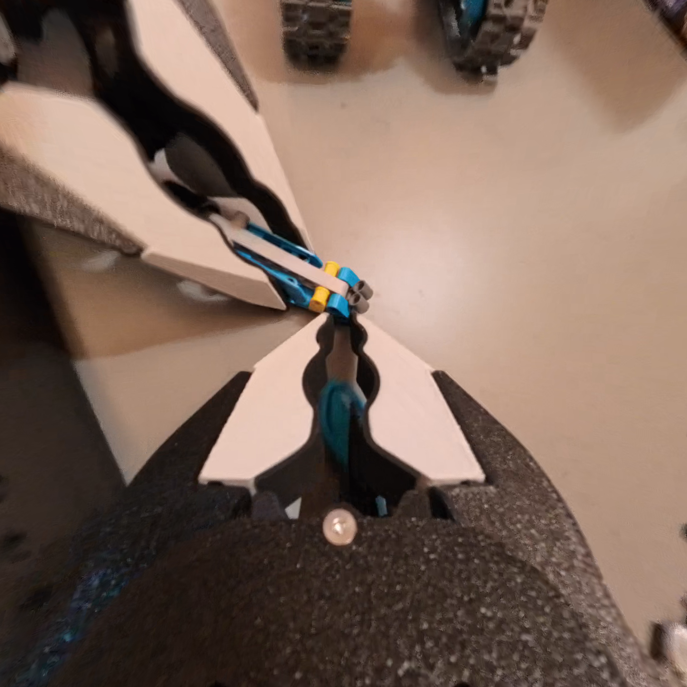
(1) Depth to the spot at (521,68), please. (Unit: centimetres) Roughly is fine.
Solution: about 21 centimetres
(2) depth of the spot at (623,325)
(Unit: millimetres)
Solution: about 186 millimetres
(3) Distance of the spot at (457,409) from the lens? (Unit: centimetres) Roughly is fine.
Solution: about 8 centimetres
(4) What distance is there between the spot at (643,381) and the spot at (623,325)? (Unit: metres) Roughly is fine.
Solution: about 0.04 metres
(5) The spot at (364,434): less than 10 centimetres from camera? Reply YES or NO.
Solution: YES
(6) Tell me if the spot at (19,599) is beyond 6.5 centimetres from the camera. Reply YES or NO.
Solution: YES
